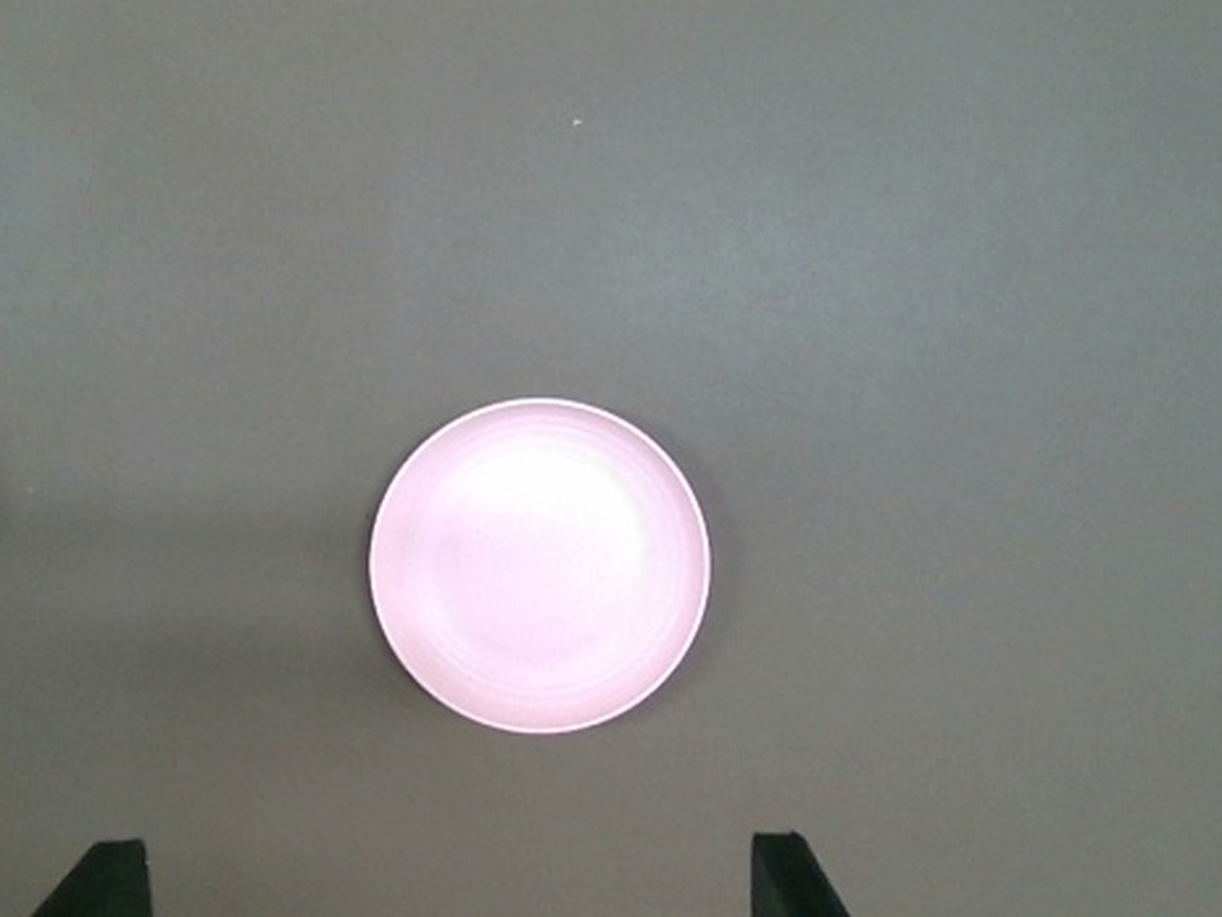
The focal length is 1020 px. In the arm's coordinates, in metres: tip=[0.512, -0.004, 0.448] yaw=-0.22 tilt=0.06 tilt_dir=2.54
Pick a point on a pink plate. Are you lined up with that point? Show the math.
Pink plate: pixel (541, 533)
Going straight down, the gripper lands at: (538, 518)
Error right in the image: about 0.002 m
Error up in the image: about -0.009 m
Image right, in the arm's axes = (cos(yaw), sin(yaw)) = (cos(-0.22), sin(-0.22)) = (0.976, -0.218)
Image up, in the arm's axes = (-sin(yaw), cos(yaw)) = (0.218, 0.976)
Move = error right * image right + error up * image up = 0.002 * (0.976, -0.218) + (-0.009) * (0.218, 0.976) = (0.000, -0.009) m
Target = tip + move = (0.512, -0.004) + (0.000, -0.009) = (0.512, -0.013) m
Distance to move = sqrt(0.000^2 + (-0.009)^2) = 0.009 m
Lined up (within 0.02 m)? 0.009 < 0.02, so yes
